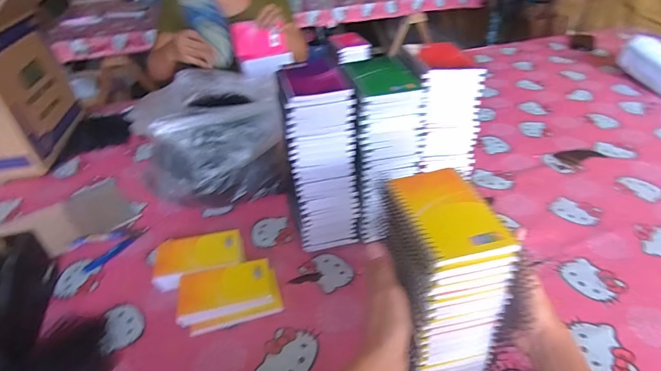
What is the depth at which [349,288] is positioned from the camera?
611mm

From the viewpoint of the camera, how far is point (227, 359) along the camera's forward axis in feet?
1.73

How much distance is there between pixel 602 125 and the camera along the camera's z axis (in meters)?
1.00

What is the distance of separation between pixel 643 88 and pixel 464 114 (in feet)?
3.02

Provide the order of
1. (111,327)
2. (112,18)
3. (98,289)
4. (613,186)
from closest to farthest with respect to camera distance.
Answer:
(111,327)
(98,289)
(613,186)
(112,18)

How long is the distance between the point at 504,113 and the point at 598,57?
0.61 meters

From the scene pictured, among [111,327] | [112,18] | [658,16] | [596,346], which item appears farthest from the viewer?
[112,18]

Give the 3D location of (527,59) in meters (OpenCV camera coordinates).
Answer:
(0.699, -0.448, 1.405)

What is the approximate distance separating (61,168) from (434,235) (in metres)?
0.93

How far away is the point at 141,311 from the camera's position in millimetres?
600

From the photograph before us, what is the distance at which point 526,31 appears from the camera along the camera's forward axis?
2.24m

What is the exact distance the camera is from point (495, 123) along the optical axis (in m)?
1.03

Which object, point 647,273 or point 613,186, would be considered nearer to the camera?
point 647,273

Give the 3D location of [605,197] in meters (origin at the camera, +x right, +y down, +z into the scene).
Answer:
(0.531, 0.022, 0.763)

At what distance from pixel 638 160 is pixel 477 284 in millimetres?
739

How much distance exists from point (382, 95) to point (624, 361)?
45.7cm

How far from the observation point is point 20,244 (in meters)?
0.59

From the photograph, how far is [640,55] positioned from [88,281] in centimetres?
147.6

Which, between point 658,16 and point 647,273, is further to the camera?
point 658,16

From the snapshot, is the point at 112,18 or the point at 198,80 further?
the point at 112,18

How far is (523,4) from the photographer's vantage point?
2.16 meters

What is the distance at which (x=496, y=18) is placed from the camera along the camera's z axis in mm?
2528

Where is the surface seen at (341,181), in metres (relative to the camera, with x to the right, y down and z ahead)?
(0.017, -0.006, 0.608)
